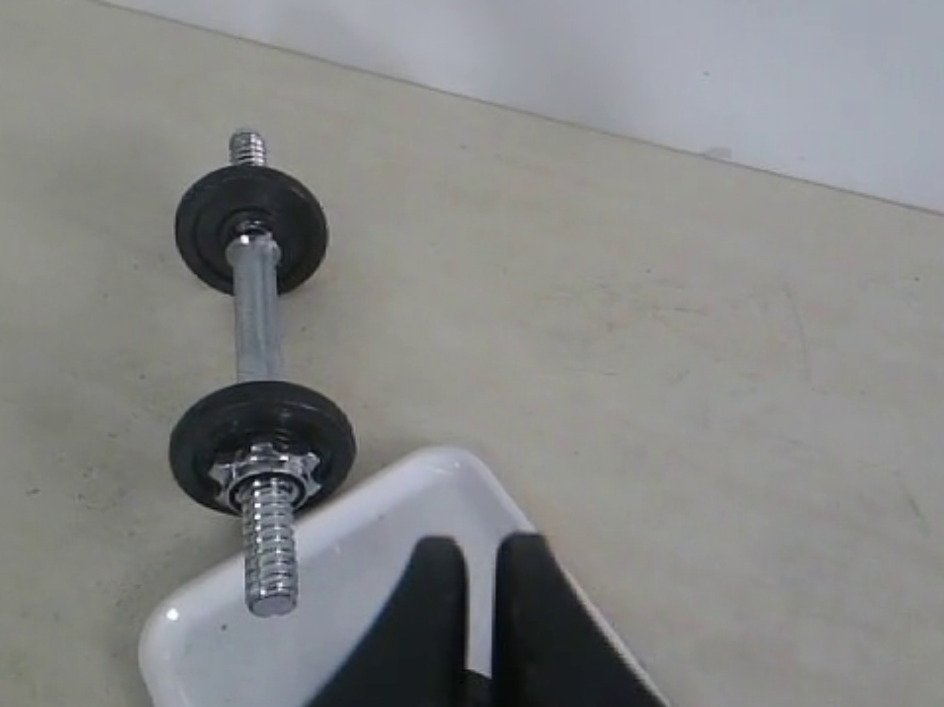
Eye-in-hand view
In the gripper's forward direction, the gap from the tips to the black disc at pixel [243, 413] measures 324 millimetres.
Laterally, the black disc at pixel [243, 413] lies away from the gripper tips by 112 millimetres left.
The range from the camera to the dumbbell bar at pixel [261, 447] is 472 millimetres.
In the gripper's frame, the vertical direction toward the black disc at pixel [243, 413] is down.
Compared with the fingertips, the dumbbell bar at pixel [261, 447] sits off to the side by 106 millimetres left.
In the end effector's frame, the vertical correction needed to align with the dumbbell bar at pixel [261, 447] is 140 millimetres down.
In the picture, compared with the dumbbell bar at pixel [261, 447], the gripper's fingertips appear lower.
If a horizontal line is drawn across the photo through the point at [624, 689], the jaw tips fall above it.
